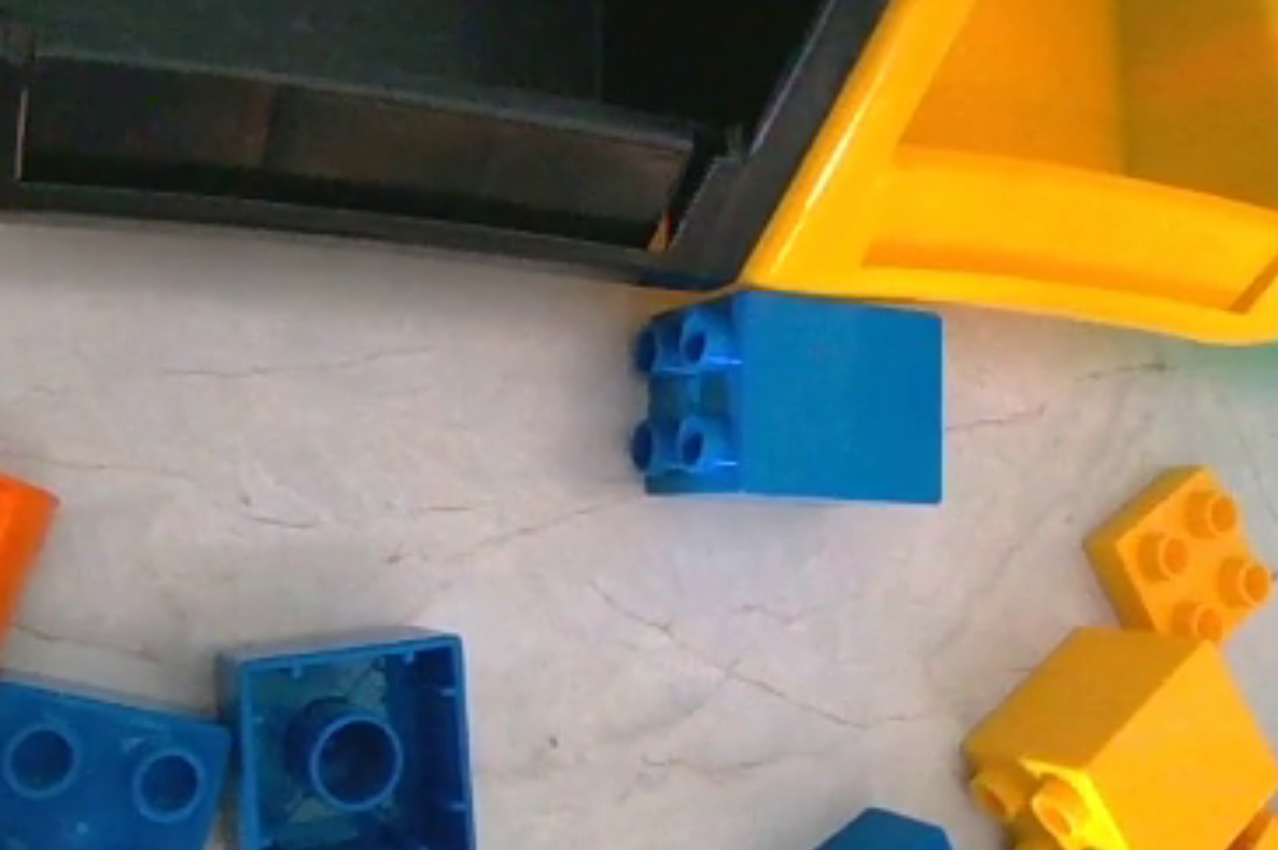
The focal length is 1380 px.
Input: Numbering the items starting from the image's left edge, which gets number 1, the blue brick @ <793, 397> or the yellow brick @ <1174, 561>?
Output: The blue brick.
Input: If the picture were mirrored vertically, on which side of the blue brick @ <793, 397> would the yellow brick @ <1174, 561> show up, left or right?
Output: Right.
